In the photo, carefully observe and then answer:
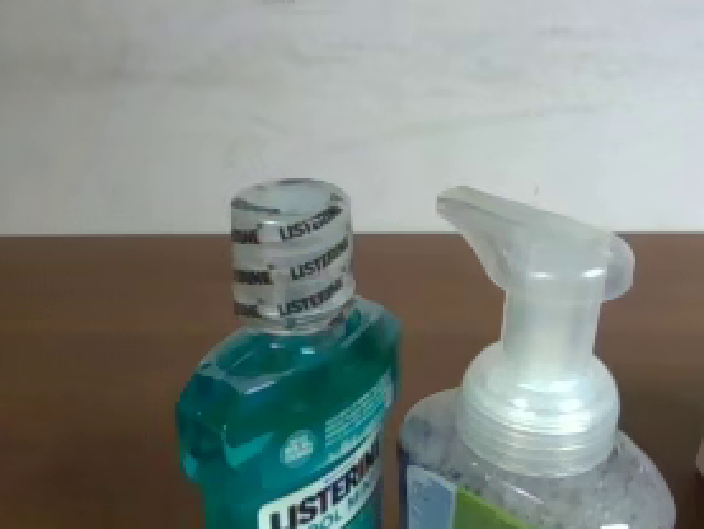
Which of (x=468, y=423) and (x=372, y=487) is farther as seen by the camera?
(x=372, y=487)

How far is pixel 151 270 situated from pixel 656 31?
0.38 meters

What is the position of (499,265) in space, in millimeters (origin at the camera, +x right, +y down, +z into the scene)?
(38, 1, 218)

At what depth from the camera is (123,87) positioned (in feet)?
1.92

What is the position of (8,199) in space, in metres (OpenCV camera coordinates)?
(-0.262, -0.049, 0.619)

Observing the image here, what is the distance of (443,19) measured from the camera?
56.9cm

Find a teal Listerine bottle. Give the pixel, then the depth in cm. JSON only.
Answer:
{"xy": [291, 484], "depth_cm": 22.0}

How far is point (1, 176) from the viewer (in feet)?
2.01

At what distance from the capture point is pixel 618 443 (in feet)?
0.77

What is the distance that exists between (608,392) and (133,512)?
219mm

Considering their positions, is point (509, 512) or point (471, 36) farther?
point (471, 36)

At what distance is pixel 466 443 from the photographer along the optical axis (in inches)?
9.09

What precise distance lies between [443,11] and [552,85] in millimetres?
92

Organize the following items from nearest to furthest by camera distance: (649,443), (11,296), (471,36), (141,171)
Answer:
(649,443) → (11,296) → (471,36) → (141,171)

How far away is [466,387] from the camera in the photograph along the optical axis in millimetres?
233

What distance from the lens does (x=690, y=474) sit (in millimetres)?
376

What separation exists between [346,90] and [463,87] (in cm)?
8.1

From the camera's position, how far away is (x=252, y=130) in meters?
0.60
